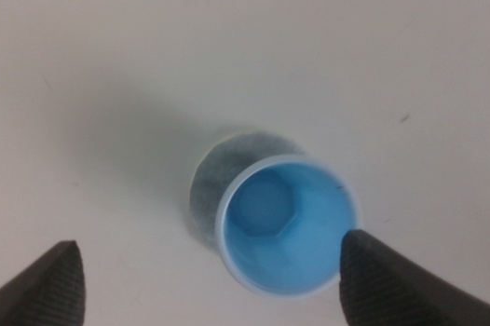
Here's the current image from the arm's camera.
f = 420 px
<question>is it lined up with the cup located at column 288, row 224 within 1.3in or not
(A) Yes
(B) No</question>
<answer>B</answer>
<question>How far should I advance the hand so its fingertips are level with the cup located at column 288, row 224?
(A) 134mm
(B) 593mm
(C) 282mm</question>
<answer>A</answer>
